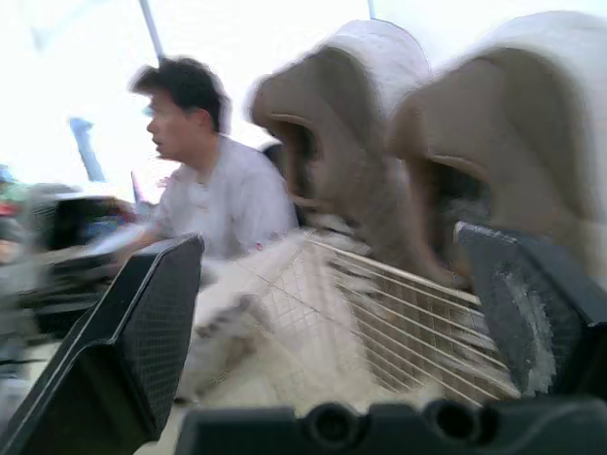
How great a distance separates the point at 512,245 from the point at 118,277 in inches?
3.08

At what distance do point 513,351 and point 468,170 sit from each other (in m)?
0.093

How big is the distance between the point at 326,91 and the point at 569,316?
21.1cm

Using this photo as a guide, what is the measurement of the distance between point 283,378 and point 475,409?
41.5 cm

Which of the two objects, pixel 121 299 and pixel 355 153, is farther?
pixel 355 153

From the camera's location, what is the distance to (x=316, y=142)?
250 millimetres

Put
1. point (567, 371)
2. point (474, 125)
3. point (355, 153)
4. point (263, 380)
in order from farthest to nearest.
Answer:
point (263, 380), point (355, 153), point (474, 125), point (567, 371)

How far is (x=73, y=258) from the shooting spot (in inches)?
9.40

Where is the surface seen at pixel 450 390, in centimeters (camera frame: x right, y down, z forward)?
(9.5, 10.5, 24.4)

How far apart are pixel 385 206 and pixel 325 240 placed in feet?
0.171

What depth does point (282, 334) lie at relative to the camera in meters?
0.514

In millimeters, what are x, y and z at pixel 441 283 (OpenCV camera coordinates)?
(69, 28, 192)

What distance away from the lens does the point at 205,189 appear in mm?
938

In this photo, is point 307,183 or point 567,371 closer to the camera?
point 567,371

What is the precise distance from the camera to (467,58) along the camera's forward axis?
0.178 m

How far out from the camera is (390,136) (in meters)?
0.183

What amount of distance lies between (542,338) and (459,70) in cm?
14.1

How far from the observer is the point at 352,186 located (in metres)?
0.250

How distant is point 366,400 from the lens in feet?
1.225

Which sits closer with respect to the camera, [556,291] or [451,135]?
[556,291]

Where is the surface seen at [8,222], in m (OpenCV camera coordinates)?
(-0.184, -0.003, 0.233)

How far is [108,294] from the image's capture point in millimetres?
68

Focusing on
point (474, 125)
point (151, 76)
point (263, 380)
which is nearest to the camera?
point (474, 125)
